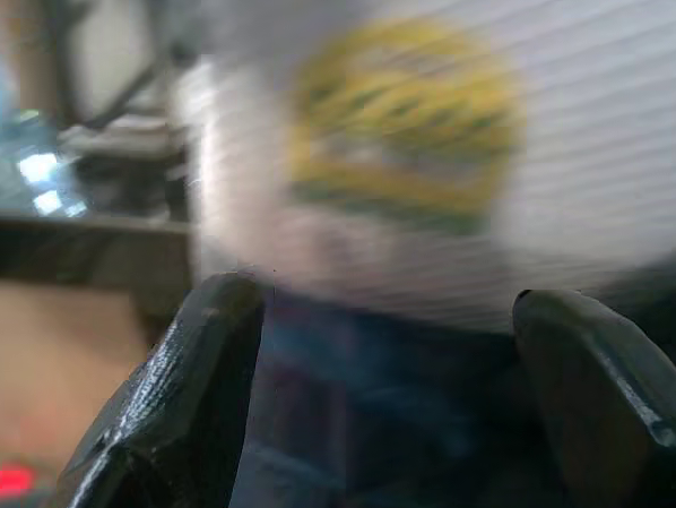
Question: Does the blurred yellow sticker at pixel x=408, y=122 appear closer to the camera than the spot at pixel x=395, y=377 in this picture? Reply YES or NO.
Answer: YES

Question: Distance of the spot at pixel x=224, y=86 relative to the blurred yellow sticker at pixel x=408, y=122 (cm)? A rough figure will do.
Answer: 7 cm

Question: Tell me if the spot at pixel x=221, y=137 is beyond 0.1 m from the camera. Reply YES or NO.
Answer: YES

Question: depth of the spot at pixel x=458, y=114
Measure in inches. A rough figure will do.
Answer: 6 in

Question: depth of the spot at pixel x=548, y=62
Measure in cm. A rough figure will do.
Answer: 15 cm

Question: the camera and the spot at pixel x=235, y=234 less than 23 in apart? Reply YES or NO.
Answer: YES

